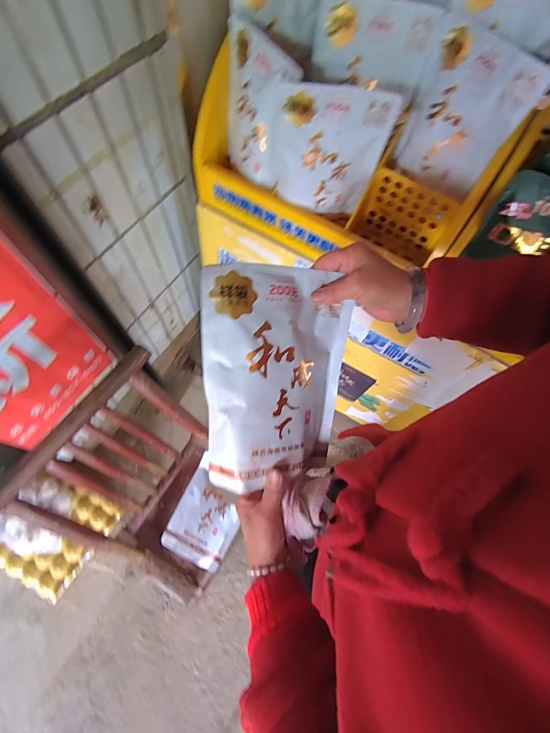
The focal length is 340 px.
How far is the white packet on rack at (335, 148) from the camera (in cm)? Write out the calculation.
Opposite edges: (270, 127), (394, 126)
Real span ≈ 19.6 cm
Apparent span = √((394 - 270)² + (127 - 126)²) = 124 px
Depth = focal length · real span / apparent span = 340 · 19.6 / 124 = 53.7 cm
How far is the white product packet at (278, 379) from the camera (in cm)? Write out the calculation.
Opposite edges: (241, 262), (241, 495)
Real span ≈ 26.5 cm
Apparent span = 495 - 262 = 233 px
Depth = focal length · real span / apparent span = 340 · 26.5 / 233 = 38.7 cm
